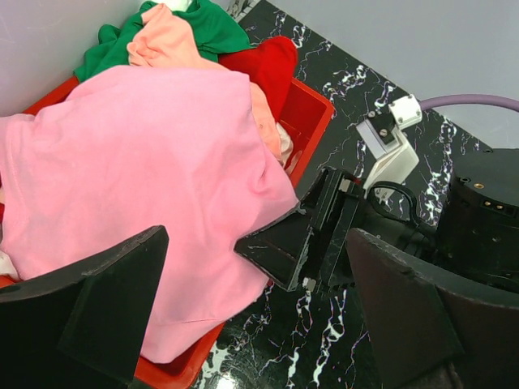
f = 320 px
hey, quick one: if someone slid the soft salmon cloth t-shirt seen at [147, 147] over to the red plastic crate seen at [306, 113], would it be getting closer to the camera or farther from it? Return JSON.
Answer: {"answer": "farther"}
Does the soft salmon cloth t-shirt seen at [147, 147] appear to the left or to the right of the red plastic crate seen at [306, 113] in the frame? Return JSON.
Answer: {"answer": "left"}
